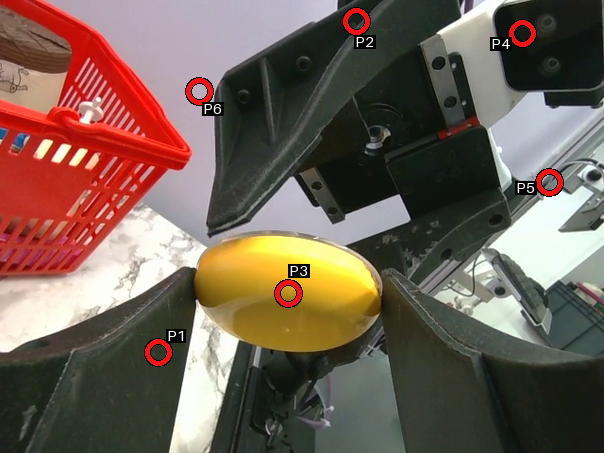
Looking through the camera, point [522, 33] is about 16.0 cm away.
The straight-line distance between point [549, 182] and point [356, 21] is 74.8 cm.
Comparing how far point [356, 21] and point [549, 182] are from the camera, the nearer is point [356, 21].
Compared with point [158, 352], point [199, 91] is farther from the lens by 59.6 cm.
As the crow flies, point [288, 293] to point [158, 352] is 4.2 cm.
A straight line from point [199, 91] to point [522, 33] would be 64.3 cm long.
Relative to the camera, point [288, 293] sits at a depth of 11.7 cm.
